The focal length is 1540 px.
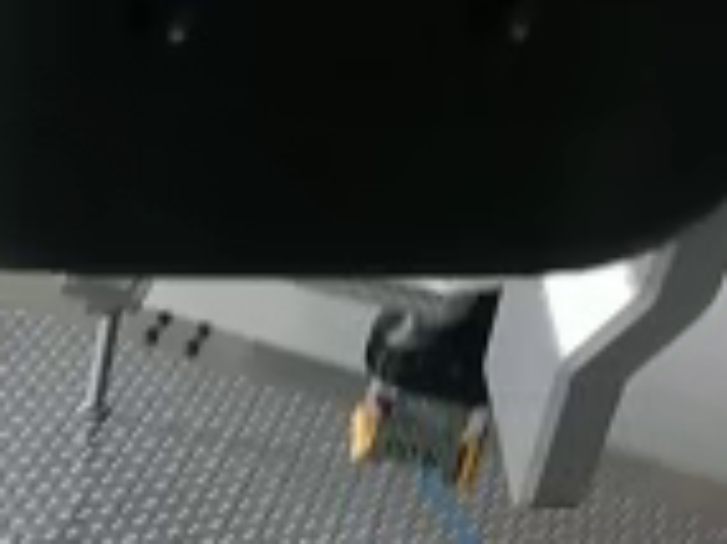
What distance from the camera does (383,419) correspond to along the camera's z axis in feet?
2.588

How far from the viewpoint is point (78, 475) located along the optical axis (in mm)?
886

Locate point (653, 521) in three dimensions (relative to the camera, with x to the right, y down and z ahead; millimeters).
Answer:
(180, 157, 998)

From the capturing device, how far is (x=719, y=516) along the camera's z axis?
40.23 inches

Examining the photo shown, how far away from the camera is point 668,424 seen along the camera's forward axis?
5.354ft

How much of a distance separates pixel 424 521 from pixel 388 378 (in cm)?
19.2

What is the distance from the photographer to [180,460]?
925 millimetres

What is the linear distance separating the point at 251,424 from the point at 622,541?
0.780 feet

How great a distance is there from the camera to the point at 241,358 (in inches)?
41.78

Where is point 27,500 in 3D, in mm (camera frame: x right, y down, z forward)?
(-188, 128, 849)

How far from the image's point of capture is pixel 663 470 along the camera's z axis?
1.060m

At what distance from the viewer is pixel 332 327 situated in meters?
1.600

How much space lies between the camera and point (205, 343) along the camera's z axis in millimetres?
1069

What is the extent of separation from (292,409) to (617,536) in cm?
21.8

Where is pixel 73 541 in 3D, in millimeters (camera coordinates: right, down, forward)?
(-157, 147, 828)
